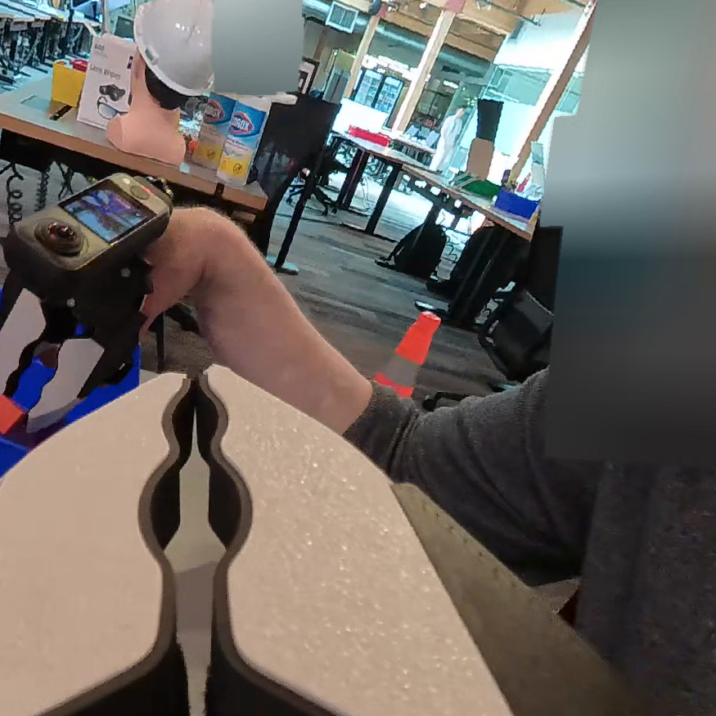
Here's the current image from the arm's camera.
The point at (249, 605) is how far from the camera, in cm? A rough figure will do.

roughly 7 cm

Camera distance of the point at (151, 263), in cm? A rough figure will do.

roughly 41 cm

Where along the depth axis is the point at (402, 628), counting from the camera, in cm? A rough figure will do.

roughly 7 cm

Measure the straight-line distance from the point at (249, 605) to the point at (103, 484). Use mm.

roughly 30 mm

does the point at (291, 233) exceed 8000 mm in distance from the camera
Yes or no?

no

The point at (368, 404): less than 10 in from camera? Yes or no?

no

